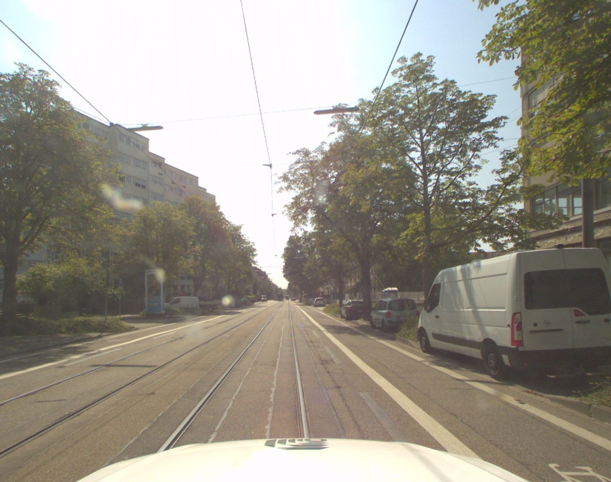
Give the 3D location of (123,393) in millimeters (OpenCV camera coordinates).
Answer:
(-2953, 2423, 5777)

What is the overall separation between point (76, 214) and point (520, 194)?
19.3 m

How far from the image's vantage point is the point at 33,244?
16764 millimetres

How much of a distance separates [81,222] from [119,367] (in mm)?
14417

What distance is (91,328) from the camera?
56.0ft

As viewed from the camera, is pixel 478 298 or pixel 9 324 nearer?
pixel 478 298

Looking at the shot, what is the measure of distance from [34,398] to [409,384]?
243 inches

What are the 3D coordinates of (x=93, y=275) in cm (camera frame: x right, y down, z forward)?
(-1546, 253, 2711)

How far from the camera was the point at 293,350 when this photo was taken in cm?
1087

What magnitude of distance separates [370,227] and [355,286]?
5515 centimetres

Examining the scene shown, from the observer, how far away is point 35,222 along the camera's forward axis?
16153 mm

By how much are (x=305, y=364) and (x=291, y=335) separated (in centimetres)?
716

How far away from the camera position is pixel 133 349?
11.4 m

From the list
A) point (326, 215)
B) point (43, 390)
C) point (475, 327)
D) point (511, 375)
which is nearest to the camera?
point (43, 390)

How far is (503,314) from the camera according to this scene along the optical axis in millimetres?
7250

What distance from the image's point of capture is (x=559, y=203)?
2691 cm

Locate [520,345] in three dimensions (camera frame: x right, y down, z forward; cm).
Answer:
(386, 187, 684)

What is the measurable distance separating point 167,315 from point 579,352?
31444mm

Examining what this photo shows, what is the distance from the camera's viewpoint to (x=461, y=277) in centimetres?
912

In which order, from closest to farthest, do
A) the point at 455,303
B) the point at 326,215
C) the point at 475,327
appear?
the point at 475,327
the point at 455,303
the point at 326,215

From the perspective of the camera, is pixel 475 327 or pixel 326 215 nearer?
pixel 475 327

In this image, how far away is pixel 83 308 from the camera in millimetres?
31250

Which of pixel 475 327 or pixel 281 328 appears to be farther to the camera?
pixel 281 328
